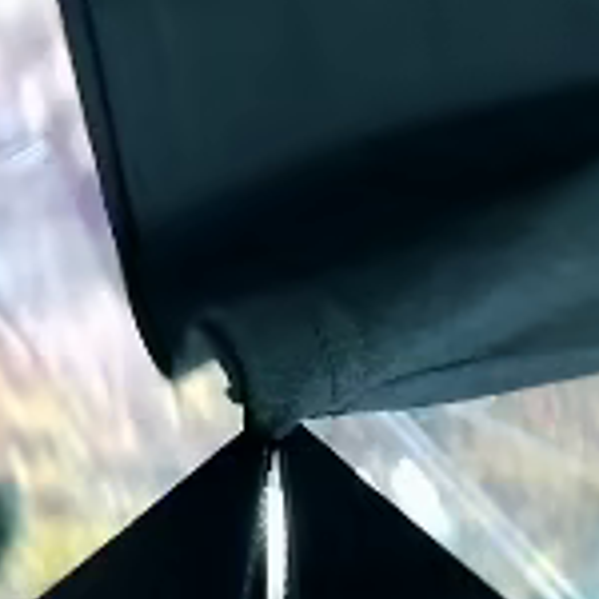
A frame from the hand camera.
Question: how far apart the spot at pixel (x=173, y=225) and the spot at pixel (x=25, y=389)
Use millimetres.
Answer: 61 millimeters

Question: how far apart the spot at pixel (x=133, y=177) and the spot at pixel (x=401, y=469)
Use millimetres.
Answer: 143 millimeters

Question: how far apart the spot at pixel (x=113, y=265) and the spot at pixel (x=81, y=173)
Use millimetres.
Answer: 27 millimeters

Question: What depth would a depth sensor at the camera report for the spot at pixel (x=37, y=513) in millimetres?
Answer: 278 millimeters

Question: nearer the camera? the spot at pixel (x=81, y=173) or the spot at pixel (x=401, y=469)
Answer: the spot at pixel (x=81, y=173)

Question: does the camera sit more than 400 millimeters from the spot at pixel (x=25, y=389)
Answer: no

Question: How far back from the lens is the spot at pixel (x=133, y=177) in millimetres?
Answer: 244 millimeters

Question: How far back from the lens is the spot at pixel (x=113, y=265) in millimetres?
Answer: 255 millimeters

